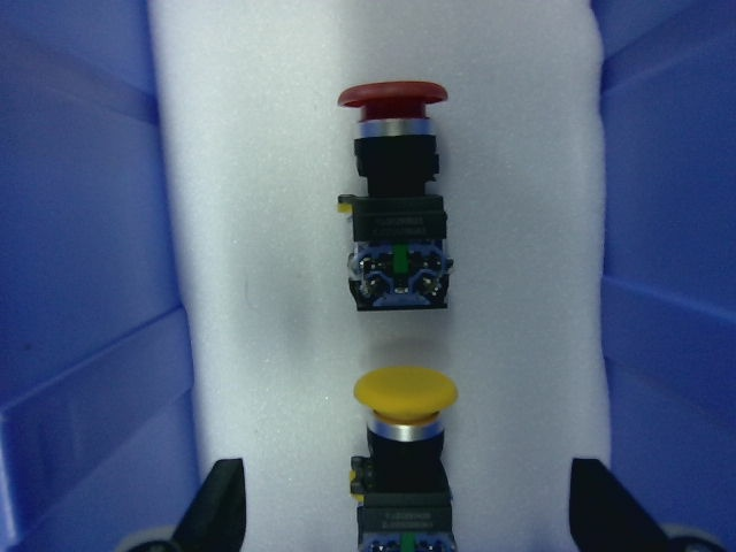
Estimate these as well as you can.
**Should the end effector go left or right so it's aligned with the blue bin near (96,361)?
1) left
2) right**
1

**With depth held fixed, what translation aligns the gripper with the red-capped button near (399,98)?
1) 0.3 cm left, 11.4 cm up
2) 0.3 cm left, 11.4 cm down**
1

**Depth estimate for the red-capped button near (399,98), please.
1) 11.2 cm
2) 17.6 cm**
2

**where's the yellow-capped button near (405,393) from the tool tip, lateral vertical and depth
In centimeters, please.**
0.0 cm left, 1.0 cm up, 3.8 cm forward

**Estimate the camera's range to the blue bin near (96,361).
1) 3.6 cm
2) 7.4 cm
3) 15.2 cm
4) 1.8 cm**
3

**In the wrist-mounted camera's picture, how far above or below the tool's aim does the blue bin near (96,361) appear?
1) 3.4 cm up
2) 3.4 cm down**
1

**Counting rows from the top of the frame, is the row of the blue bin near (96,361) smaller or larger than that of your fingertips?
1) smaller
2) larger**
1

